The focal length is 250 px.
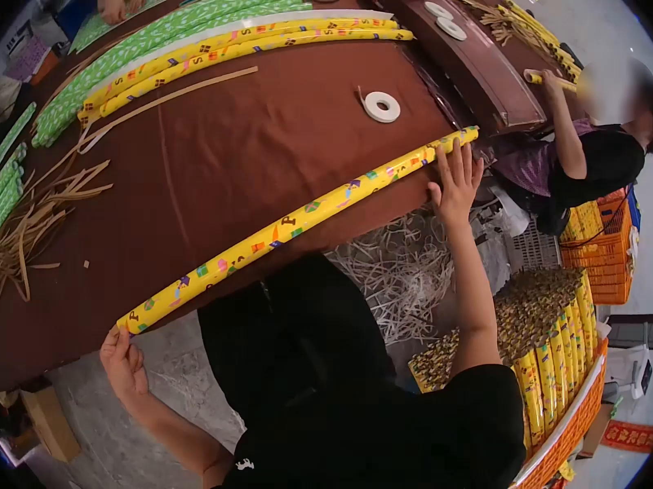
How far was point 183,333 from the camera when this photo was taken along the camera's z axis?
96.4 centimetres

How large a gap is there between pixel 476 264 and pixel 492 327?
112 mm

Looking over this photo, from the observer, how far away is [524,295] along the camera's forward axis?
0.644 metres

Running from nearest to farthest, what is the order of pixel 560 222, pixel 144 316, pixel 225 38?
pixel 144 316 → pixel 225 38 → pixel 560 222

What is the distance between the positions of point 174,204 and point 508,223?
98.9 centimetres

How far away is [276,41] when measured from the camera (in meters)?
0.354

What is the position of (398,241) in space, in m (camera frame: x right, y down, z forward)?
(0.353, -0.014, 1.190)

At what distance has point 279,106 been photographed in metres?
0.357

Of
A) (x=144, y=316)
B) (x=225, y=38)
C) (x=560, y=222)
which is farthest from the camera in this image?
(x=560, y=222)

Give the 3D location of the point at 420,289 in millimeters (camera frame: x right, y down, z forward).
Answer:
(449, 214, 1134)

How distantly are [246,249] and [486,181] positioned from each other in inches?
36.18

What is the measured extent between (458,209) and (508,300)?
22.77 inches

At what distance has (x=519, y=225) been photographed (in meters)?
0.740

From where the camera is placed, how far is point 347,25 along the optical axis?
0.377 meters

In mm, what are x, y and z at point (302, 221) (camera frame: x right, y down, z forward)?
(-31, -29, 318)

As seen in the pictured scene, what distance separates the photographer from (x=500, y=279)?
1269 mm

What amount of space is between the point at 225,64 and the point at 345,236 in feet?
1.320

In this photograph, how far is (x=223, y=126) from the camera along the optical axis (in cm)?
33.9

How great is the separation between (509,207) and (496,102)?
20.28 inches

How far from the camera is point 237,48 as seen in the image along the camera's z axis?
1.104 feet

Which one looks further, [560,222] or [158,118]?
[560,222]

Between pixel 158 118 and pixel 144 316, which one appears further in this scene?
pixel 158 118
